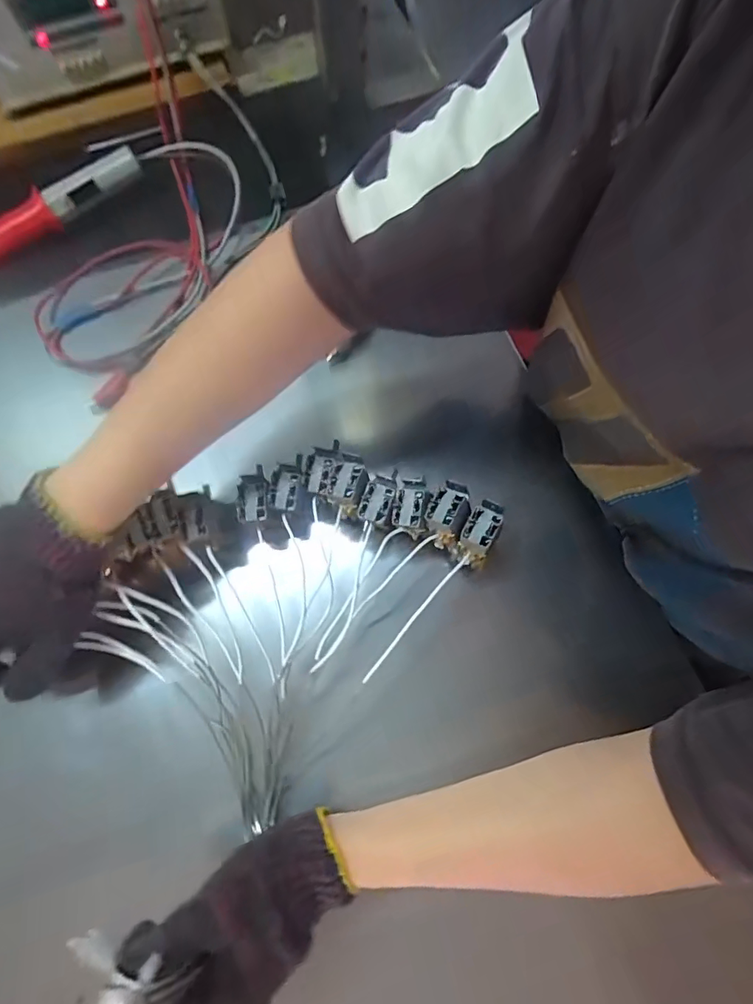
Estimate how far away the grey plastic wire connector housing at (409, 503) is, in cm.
37.4
